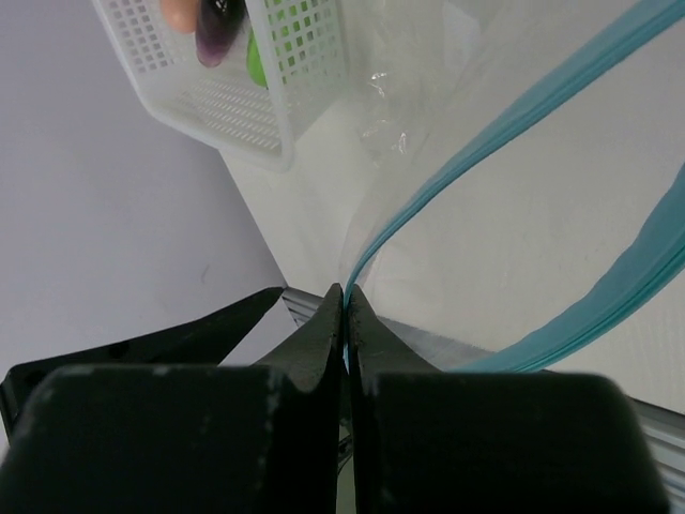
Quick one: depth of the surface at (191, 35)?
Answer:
I'd estimate 52.0 centimeters.
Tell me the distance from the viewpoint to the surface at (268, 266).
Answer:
It's about 81.8 centimeters away.
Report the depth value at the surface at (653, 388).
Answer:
Close to 33.7 centimeters.
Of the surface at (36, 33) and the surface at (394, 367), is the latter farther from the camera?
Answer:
no
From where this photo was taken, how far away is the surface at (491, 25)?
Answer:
The depth is 28.9 centimeters.
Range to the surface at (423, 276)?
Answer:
Estimated at 49.3 centimeters.
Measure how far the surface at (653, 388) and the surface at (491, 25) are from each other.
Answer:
Looks like 31.0 centimeters.
